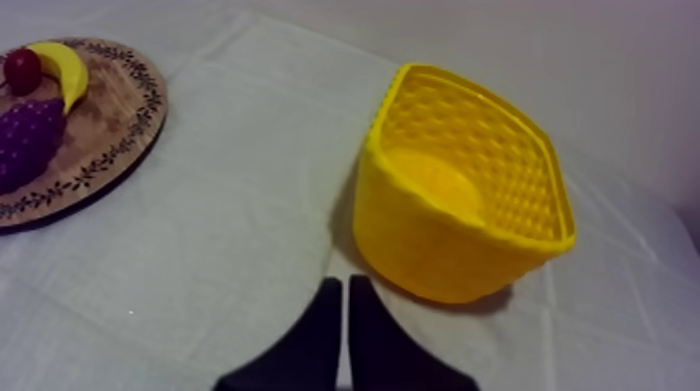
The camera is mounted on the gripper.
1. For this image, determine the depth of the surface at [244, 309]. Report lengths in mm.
about 273 mm
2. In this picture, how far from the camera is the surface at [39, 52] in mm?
about 322 mm
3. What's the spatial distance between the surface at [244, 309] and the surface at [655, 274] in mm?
about 547 mm
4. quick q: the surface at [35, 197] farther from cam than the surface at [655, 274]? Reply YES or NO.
NO
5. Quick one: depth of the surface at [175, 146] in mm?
about 357 mm
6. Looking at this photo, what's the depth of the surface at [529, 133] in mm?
about 396 mm
